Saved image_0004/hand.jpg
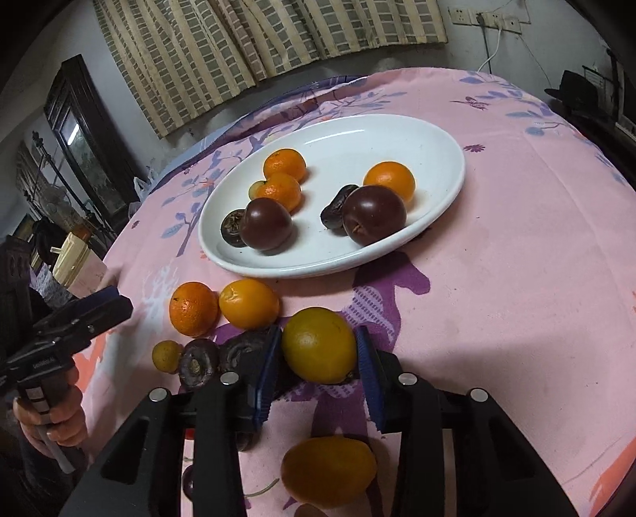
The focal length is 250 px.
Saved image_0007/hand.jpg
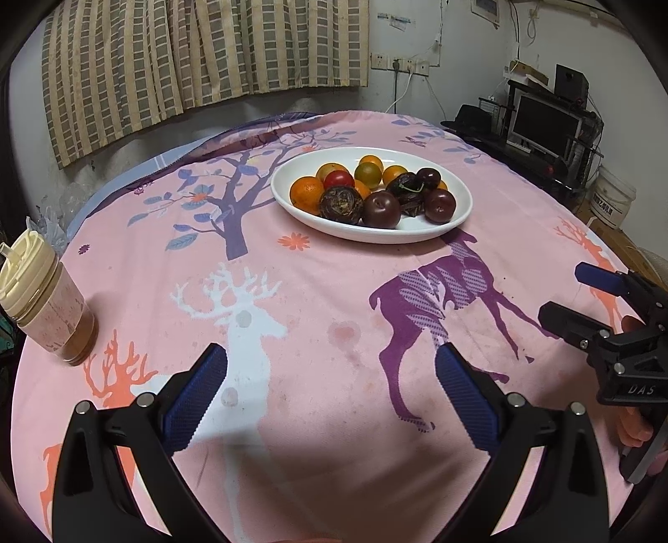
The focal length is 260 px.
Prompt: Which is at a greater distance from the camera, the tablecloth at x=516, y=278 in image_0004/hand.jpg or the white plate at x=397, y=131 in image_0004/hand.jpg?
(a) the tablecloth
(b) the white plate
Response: b

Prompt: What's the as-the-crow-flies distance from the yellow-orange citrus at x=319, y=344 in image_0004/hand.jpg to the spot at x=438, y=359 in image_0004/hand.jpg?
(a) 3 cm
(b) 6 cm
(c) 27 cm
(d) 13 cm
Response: b

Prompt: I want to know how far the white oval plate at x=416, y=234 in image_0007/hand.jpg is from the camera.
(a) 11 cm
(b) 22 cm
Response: b

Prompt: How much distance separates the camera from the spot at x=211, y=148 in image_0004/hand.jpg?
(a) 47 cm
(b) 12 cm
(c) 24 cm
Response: a

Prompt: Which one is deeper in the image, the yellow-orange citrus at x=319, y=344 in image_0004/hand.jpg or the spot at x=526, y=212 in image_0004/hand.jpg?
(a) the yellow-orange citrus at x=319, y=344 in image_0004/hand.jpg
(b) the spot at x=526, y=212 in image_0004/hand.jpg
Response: b

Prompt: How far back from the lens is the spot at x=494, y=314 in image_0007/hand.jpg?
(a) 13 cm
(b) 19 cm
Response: b

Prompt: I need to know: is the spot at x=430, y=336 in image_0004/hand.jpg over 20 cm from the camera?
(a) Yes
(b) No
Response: b

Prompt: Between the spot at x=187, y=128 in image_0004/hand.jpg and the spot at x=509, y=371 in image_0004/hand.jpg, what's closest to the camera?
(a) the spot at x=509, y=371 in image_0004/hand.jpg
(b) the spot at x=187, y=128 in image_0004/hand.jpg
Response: a

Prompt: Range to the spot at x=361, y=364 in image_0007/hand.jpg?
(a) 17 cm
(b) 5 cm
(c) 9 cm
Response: a

